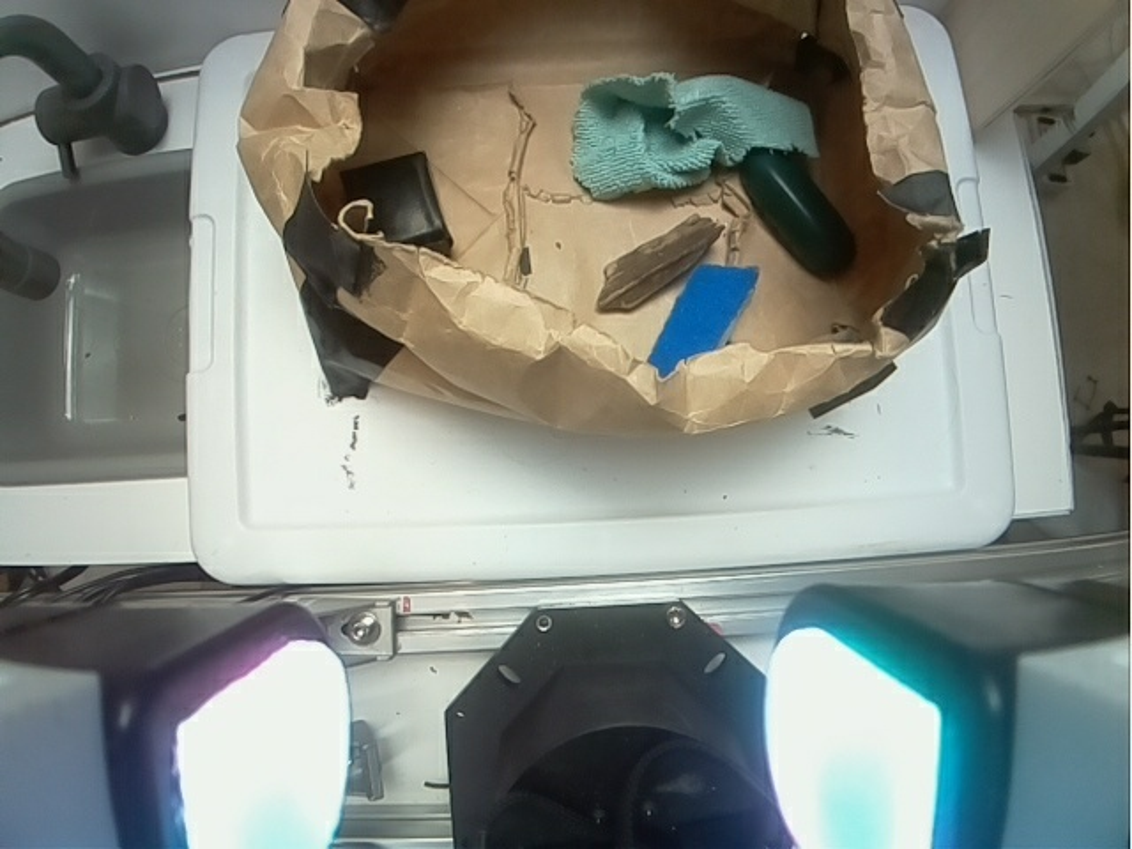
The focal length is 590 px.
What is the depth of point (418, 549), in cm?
28.3
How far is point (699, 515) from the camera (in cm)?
28.1
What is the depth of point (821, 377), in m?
0.190
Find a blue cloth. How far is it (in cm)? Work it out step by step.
Position in the image: (655, 131)
Endpoints: (573, 144), (807, 107)
Span in pixels = sqrt((807 - 573)^2 + (144 - 107)^2) = 237 px
Physical span ≈ 11.1 cm
Depth = focal length * physical span / span in pixels = 590 * 11.1 / 237 = 27.6 cm
